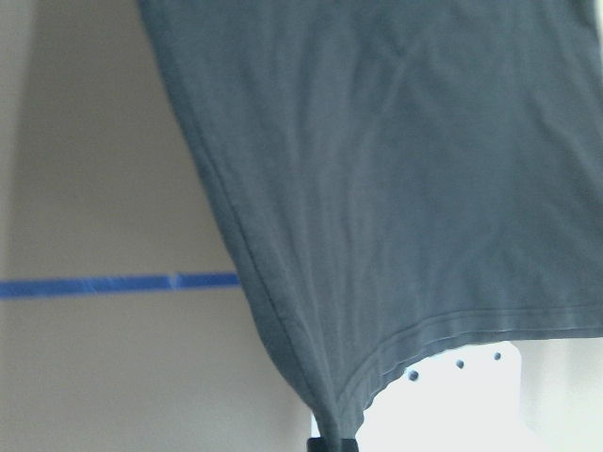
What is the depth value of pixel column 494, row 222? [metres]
approx. 0.348 m
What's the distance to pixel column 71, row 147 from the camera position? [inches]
approx. 9.4 in
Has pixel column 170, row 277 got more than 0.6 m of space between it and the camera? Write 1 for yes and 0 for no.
0
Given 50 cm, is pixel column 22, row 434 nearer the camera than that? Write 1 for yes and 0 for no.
1
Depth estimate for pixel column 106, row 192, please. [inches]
approx. 9.8 in
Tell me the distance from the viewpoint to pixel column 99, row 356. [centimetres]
approx. 25.1 cm
